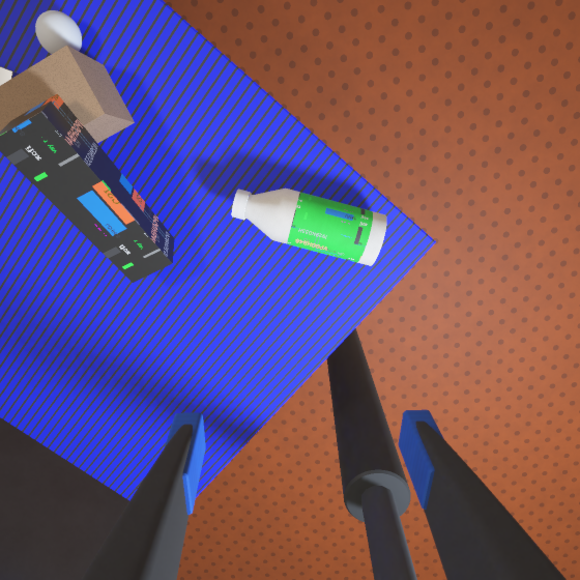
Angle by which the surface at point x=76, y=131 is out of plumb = 0 degrees
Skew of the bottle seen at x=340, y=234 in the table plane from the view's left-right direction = 14 degrees
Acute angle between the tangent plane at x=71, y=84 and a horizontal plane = 0 degrees
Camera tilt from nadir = 16 degrees
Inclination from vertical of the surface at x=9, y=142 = 62 degrees
